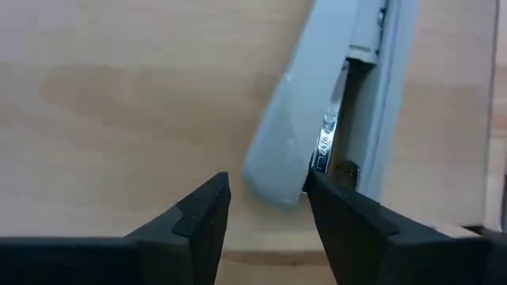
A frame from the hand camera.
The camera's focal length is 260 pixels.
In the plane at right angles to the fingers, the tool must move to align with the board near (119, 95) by 15 cm left and 1 cm up.
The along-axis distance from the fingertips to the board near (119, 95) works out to 17 cm.
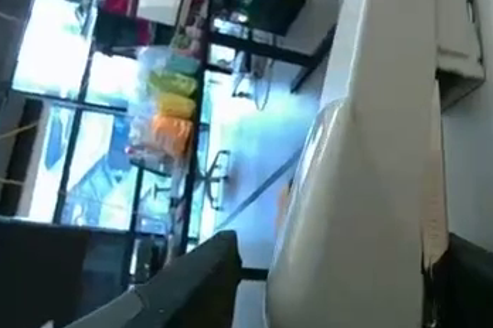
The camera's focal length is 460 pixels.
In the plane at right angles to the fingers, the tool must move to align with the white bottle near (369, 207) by 0 cm right and 2 cm up.
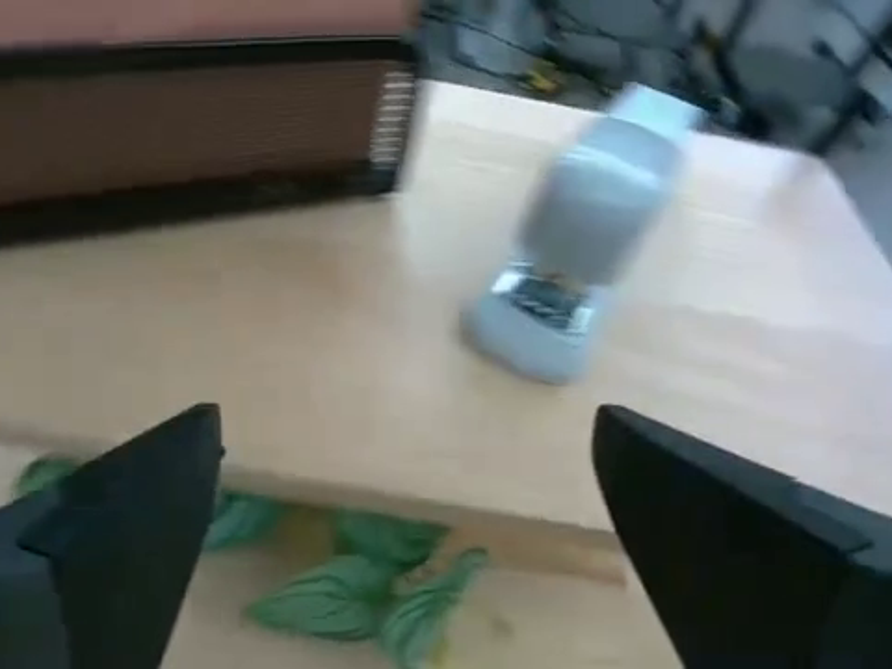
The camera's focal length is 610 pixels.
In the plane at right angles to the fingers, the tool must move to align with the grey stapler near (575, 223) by 4 cm right and 3 cm up.
